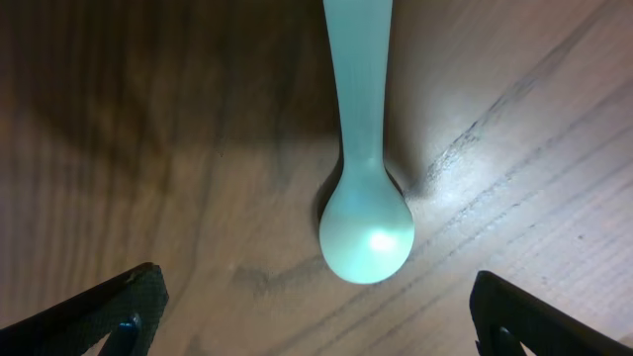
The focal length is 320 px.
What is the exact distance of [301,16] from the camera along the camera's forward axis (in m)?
0.09

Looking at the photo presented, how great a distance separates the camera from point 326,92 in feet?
0.32

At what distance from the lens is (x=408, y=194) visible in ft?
0.38

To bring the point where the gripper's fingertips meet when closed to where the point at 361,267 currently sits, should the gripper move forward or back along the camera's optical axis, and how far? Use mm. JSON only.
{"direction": "forward", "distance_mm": 27}

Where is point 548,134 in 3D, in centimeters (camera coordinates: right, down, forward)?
(7.7, -1.4, 10.4)

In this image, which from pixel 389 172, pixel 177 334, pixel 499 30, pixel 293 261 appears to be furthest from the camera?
pixel 177 334

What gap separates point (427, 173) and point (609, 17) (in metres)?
0.06

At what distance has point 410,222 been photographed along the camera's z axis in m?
0.12

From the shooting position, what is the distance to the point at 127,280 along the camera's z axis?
0.08 meters

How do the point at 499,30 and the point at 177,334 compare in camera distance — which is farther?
the point at 177,334

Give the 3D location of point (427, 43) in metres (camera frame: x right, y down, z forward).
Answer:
(0.032, -0.038, 0.090)

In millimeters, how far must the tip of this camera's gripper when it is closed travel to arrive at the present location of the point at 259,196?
40

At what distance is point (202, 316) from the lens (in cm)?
15.0

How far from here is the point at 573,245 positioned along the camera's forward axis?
128 mm

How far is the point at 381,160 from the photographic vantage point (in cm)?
10.8

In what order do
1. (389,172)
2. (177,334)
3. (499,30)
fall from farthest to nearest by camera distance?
1. (177,334)
2. (389,172)
3. (499,30)

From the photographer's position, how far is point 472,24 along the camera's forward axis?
88mm

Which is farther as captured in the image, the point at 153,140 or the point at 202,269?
the point at 202,269

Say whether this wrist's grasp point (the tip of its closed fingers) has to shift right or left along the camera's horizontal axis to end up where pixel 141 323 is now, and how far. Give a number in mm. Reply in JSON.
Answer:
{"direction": "left", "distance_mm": 46}

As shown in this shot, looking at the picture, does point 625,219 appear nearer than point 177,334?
Yes

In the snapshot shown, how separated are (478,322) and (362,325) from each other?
72 mm

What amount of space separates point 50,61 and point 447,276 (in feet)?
0.53

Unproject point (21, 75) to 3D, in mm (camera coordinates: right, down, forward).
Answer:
(-87, -30, 95)

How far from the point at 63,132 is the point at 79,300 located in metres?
0.06

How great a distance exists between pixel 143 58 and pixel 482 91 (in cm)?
10.1

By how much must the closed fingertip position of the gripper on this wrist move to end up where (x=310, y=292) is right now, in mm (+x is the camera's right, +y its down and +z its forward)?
(-1, 16, 46)
